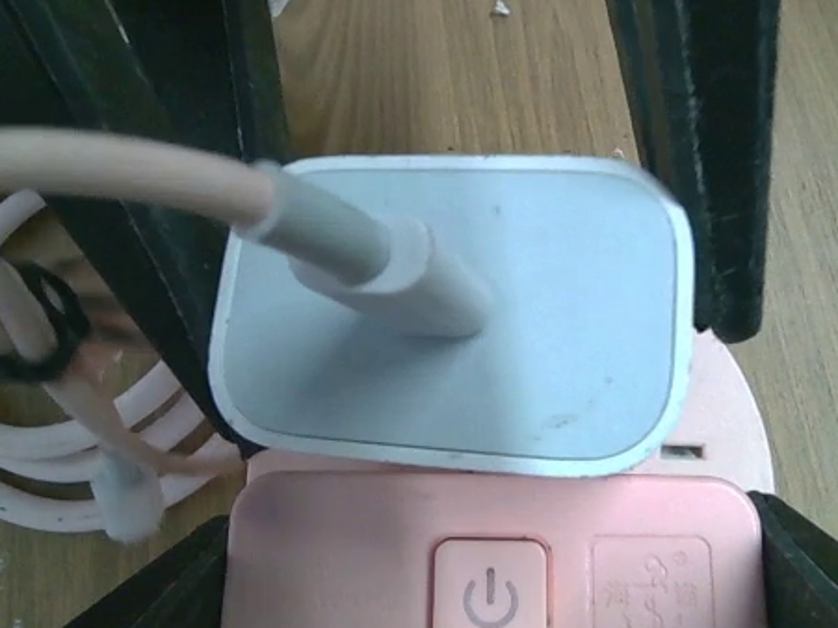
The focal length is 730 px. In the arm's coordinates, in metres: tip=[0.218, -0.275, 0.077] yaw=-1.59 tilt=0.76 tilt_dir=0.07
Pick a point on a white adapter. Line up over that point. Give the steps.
White adapter: at (569, 387)
Spot straight below the gripper: (491, 553)
Error right in the picture ~ 0.011 m
Error up in the picture ~ 0.014 m
Picture right, in the arm's axes = (cos(yaw), sin(yaw)) = (cos(-1.59), sin(-1.59)) = (-0.019, -1.000)
Picture up, in the arm's axes = (-sin(yaw), cos(yaw)) = (1.000, -0.019)
Move = error right * picture right + error up * picture up = 0.011 * (-0.019, -1.000) + 0.014 * (1.000, -0.019) = (0.014, -0.011) m
New position = tip + move = (0.218, -0.275) + (0.014, -0.011) = (0.232, -0.286) m
Distance to move = sqrt(0.014**2 + (-0.011)**2) = 0.018 m
Already lined up (within 0.02 m)? 0.018 < 0.02, so yes
